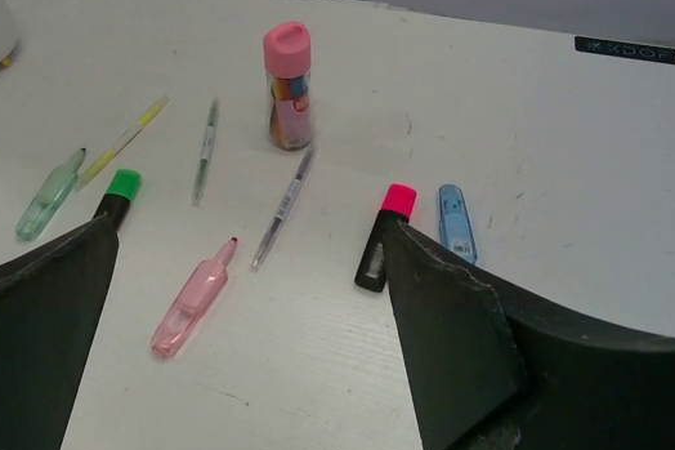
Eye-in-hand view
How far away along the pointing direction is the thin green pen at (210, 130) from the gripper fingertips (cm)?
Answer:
Around 30.0 cm to go.
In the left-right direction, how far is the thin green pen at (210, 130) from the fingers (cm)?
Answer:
That's 5.9 cm left.
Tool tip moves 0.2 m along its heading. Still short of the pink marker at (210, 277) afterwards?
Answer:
No
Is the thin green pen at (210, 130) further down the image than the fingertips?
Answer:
No.
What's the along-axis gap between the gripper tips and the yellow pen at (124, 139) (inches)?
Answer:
11.5 in along the approach axis.
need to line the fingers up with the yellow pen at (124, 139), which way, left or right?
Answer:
Left, I think.
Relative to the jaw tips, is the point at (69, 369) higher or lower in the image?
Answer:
In the image, the point at (69, 369) appears lower than the jaw tips.
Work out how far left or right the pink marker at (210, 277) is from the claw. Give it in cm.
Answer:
Approximately 4.3 cm left.
